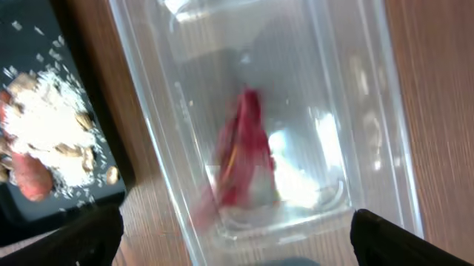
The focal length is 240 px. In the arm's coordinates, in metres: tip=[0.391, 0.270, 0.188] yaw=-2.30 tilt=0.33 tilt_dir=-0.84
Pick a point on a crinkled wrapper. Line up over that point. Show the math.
Crinkled wrapper: pixel (244, 158)
Where the gripper would land: (230, 141)
Gap right in the picture ≈ 0.017 m
Gap up in the picture ≈ -0.021 m
Picture right, in the arm's axes = (cos(yaw), sin(yaw)) = (cos(-2.30), sin(-2.30)) = (-0.666, -0.746)
Picture up, in the arm's axes = (-sin(yaw), cos(yaw)) = (0.746, -0.666)
Move = gap right * picture right + gap up * picture up = 0.017 * (-0.666, -0.746) + (-0.021) * (0.746, -0.666) = (-0.027, 0.001) m
New position = tip + move = (0.391, 0.270) + (-0.027, 0.001) = (0.364, 0.271) m
Distance to move = sqrt((-0.027)^2 + 0.001^2) = 0.027 m
Lined up already (within 0.02 m)? 0.027 >= 0.02, so no
